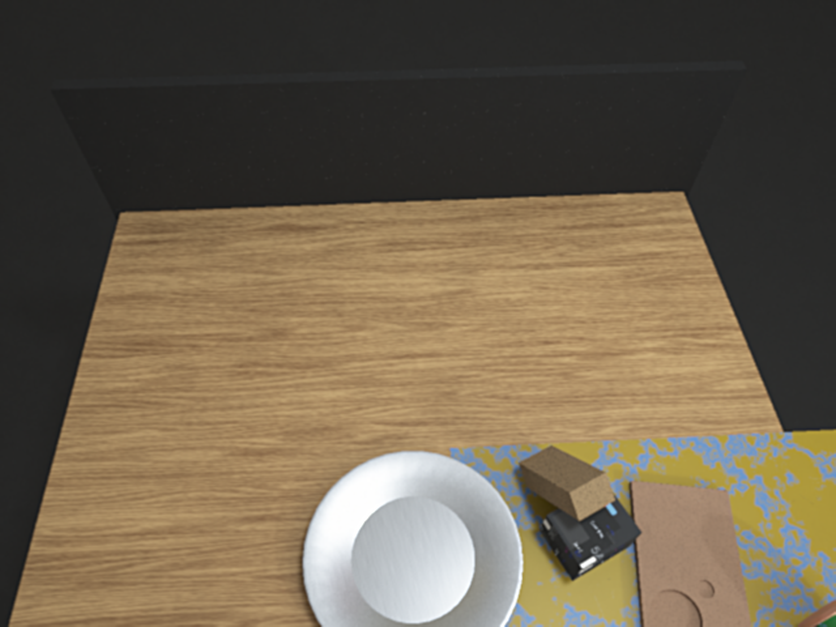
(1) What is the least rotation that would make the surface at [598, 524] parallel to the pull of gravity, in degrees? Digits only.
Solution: 90
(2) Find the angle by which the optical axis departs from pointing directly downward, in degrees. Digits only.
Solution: 36
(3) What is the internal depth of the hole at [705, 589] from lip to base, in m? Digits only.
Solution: 0.004
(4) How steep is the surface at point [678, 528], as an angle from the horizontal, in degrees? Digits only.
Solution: 0
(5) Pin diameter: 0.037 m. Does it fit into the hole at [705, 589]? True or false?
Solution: False.
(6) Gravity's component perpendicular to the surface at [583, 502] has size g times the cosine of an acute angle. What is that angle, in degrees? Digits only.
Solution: 44
